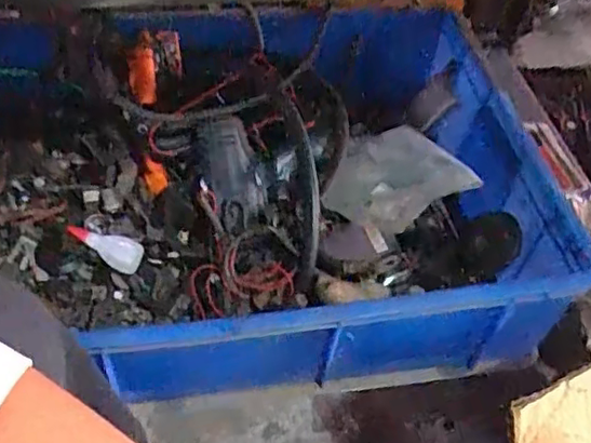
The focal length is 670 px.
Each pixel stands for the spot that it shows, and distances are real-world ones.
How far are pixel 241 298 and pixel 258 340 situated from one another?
8.0 cm

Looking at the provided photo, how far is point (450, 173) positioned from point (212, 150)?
26.9 cm

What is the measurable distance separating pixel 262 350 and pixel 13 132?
45.7 centimetres

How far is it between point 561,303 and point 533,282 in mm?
66

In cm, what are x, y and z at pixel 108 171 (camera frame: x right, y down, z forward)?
(-22.4, -6.0, 80.0)

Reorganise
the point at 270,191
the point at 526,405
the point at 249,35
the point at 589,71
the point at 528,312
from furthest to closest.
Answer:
the point at 589,71 → the point at 249,35 → the point at 270,191 → the point at 528,312 → the point at 526,405

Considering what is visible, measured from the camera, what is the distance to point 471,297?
1.999 ft

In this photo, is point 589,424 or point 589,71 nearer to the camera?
point 589,424

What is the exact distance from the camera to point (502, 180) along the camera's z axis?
2.516ft

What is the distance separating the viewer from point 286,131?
787mm

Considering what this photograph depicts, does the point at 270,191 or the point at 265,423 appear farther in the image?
the point at 265,423

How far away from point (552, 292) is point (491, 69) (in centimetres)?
68.3

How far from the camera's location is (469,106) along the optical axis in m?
0.83

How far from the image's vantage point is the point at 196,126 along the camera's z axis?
0.76 m

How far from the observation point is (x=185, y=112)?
750 millimetres

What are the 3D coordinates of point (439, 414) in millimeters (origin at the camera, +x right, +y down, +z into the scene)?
(192, 258, 912)

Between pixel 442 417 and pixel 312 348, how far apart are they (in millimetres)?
370

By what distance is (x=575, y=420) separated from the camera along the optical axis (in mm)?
591

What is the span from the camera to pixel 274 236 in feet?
2.16

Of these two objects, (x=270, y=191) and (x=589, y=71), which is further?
(x=589, y=71)

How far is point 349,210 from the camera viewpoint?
0.71 metres

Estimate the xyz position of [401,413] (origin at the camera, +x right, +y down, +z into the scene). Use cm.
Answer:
(14.4, 26.1, 92.4)

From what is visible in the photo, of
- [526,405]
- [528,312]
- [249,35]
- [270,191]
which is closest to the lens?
[526,405]
